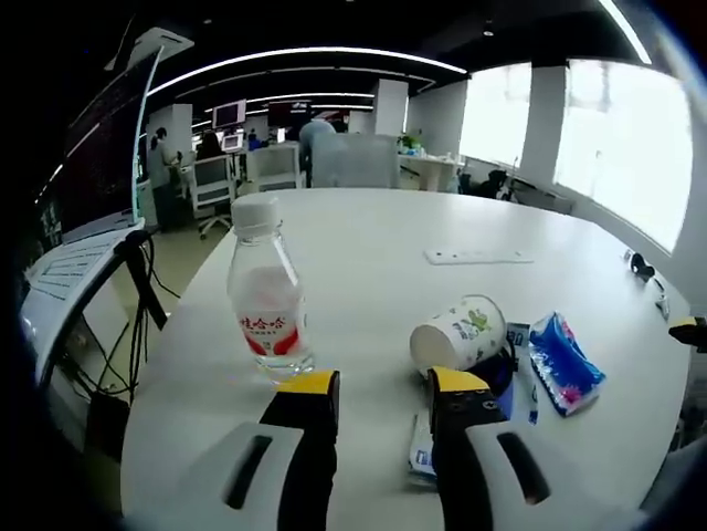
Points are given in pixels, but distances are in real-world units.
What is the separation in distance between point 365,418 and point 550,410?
0.210 meters

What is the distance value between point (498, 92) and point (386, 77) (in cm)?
290.1

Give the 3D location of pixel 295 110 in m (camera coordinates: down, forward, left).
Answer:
(-2.154, 2.428, 1.077)

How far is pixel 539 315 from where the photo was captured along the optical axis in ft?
1.041

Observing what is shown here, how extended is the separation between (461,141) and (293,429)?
4777 millimetres

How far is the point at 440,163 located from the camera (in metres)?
3.317

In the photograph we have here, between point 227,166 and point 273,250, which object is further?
point 227,166

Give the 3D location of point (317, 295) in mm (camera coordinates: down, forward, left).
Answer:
(33, 325, 84)

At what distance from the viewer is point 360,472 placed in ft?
0.451

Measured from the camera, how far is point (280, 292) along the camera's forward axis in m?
0.140

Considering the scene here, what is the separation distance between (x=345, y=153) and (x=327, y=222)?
0.673m

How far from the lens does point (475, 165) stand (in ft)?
8.331

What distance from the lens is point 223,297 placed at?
29.8cm

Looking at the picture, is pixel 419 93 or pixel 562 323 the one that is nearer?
pixel 562 323

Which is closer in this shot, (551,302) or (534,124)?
(551,302)

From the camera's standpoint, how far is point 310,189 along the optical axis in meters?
0.858

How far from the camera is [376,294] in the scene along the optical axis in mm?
339
